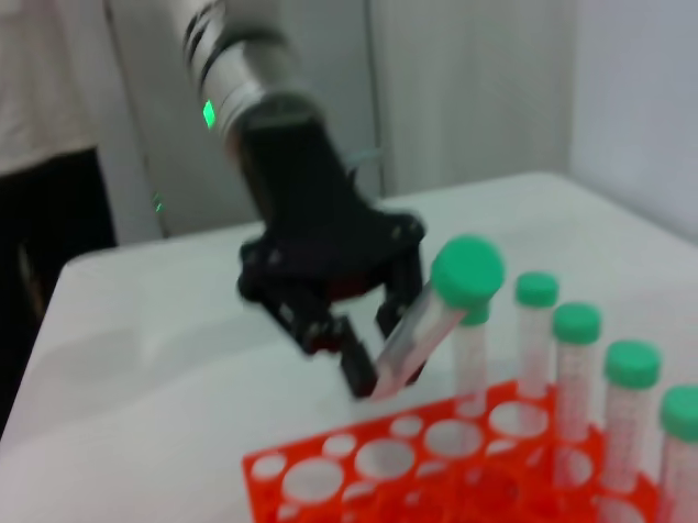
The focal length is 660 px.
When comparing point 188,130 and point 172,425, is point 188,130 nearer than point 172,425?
No

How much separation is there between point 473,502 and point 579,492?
49mm

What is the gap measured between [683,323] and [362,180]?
5.101ft

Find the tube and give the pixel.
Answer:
(432, 314)

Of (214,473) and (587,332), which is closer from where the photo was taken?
(587,332)

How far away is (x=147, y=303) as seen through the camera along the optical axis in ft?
2.10

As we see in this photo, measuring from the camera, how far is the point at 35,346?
1.921 ft

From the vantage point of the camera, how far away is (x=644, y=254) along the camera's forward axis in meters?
0.65

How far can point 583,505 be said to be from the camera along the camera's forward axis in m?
0.30

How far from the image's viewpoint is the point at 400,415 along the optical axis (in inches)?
13.49

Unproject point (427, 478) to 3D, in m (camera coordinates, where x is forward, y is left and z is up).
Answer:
(0.314, -0.037, -0.102)

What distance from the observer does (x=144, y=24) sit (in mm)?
1847

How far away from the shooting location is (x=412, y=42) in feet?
5.18

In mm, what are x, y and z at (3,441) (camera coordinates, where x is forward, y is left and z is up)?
(472, 241, -126)

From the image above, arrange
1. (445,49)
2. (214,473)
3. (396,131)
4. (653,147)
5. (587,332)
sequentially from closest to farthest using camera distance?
1. (587,332)
2. (214,473)
3. (653,147)
4. (445,49)
5. (396,131)

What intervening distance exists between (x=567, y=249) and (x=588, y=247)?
2.2 centimetres

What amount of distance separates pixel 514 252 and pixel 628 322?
0.516ft

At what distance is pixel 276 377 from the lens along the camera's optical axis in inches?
20.16
